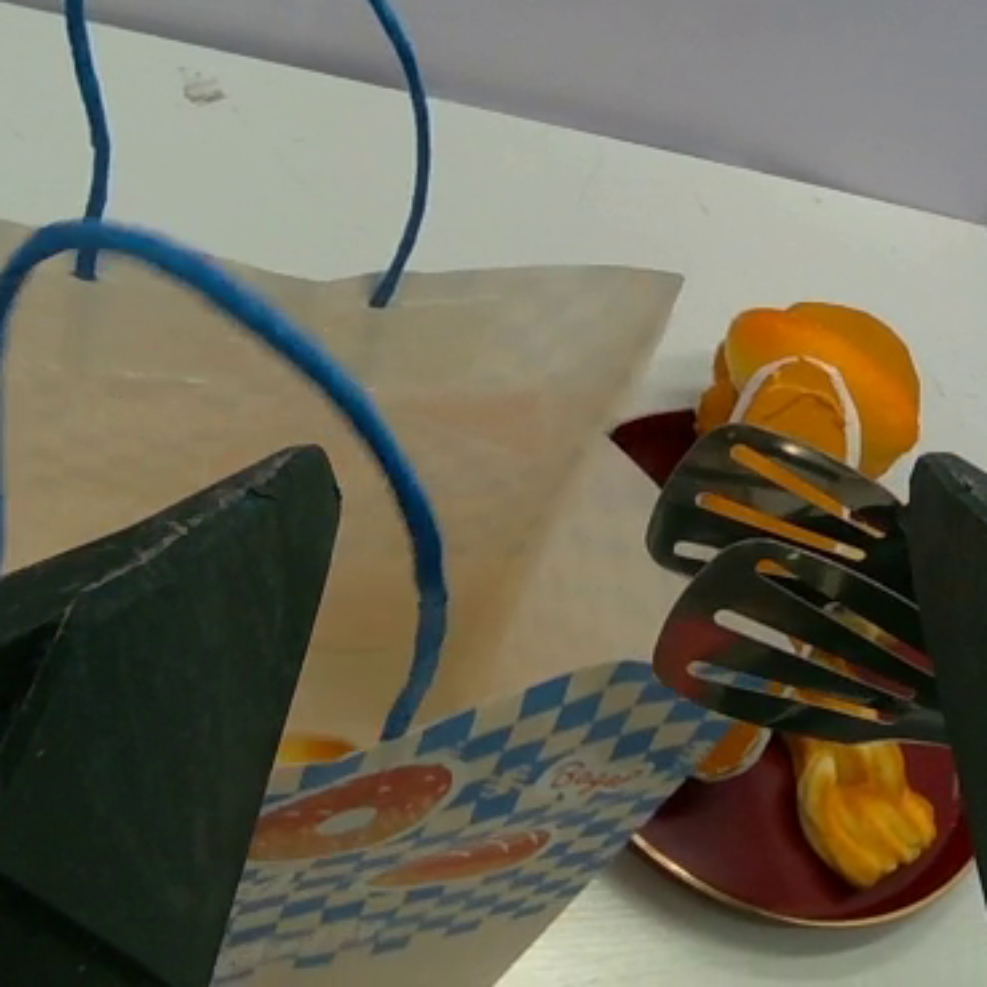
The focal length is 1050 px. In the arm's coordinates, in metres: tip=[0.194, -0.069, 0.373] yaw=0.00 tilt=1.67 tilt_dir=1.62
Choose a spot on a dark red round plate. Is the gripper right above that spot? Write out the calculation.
Dark red round plate: at (723, 838)
Where the gripper would land: (381, 820)
Gap right in the image ≈ 0.203 m
Gap up in the image ≈ 0.105 m
Image right, in the arm's axes = (cos(yaw), sin(yaw)) = (cos(0.00), sin(0.00)) = (1.000, 0.000)
Image up, in the arm's axes = (-sin(yaw), cos(yaw)) = (0.000, 1.000)
Move = gap right × image right + gap up × image up = 0.203 × (1.000, 0.000) + 0.105 × (0.000, 1.000) = (0.203, 0.105) m
New position = tip + move = (0.194, -0.069) + (0.203, 0.105) = (0.397, 0.036) m
Length of the move = √(0.203² + 0.105²) = 0.229 m
Lined up (within 0.02 m)? 0.229 ≥ 0.02, so no
